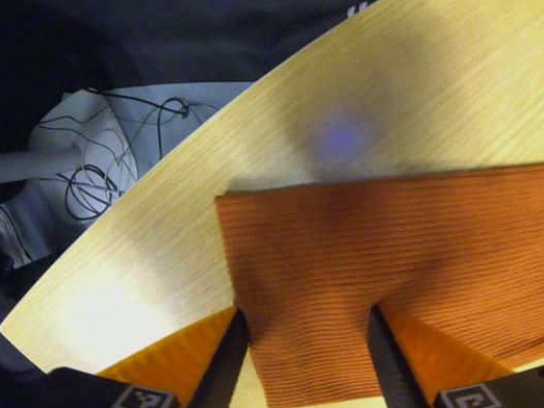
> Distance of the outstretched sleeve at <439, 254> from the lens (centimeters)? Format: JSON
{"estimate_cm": 12.2}
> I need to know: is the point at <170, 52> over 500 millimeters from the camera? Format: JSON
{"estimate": true}
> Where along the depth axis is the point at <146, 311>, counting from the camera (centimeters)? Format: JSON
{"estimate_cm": 14.6}
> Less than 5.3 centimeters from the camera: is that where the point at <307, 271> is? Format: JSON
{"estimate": false}
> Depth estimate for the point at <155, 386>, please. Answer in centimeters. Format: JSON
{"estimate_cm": 8.1}
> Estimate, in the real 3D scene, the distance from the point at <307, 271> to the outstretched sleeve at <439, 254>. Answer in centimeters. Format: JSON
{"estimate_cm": 5.5}
